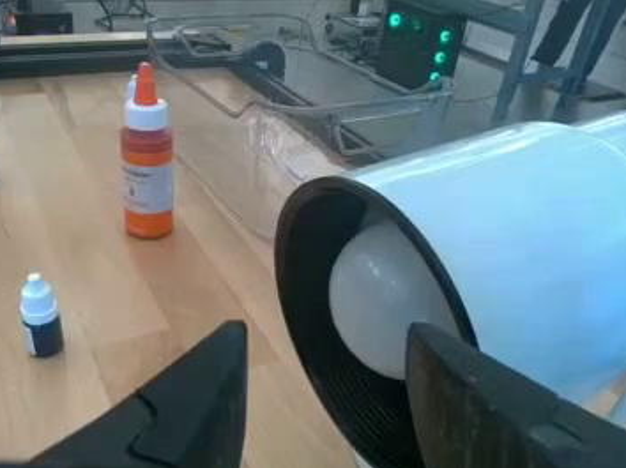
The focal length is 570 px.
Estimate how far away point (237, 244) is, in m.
0.41
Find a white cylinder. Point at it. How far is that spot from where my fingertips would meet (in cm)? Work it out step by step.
Where the fingertips would meet: at (322, 356), depth ≈ 10.9 cm
White cylinder: at (536, 242), depth ≈ 15.7 cm
Ahead = object depth − fingertip depth = 15.7 − 10.9 = 4.8 cm
Right of the fingertips ≈ 6.4 cm
Down from the fingertips ≈ -2.3 cm
Distance = √(ahead² + right² + down²) = √(4.8² + 6.4² + (-2.3)²) = 8.3 cm
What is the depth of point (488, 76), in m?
3.44
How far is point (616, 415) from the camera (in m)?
0.20
